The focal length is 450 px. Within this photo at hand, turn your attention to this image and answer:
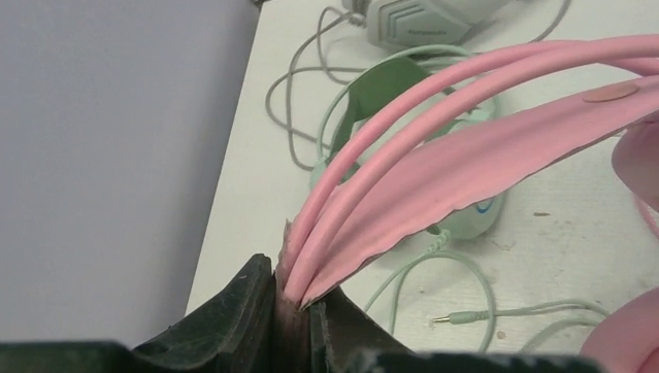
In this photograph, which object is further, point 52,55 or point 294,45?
point 294,45

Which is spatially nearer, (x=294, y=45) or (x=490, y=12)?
(x=490, y=12)

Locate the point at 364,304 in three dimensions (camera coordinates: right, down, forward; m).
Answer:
(0.034, 0.117, 0.437)

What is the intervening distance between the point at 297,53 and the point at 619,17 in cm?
36.8

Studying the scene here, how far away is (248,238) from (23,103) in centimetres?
27.2

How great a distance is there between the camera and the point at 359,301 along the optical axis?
1.445 feet

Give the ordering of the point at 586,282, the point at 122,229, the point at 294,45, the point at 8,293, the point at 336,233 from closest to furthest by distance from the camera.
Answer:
the point at 336,233
the point at 586,282
the point at 8,293
the point at 122,229
the point at 294,45

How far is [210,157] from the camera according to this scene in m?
0.639

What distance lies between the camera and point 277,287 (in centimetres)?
10.9

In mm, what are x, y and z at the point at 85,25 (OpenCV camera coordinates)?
(-265, -175, 478)

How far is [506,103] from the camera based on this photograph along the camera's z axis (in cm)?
45.3

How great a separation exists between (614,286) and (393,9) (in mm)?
320

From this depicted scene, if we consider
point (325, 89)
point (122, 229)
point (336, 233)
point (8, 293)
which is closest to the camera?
point (336, 233)

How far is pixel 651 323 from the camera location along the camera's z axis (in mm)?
197

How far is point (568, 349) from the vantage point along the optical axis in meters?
0.346

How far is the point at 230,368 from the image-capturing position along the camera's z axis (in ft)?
0.213

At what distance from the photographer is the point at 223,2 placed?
677 mm

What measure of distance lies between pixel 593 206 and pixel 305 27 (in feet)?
1.429

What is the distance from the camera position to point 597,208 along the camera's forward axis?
0.378m

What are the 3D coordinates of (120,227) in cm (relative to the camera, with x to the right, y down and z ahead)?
(-24.4, 4.7, 50.4)

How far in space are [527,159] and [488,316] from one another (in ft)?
1.013

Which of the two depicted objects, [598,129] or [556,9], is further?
[556,9]

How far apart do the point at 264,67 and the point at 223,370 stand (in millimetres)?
624
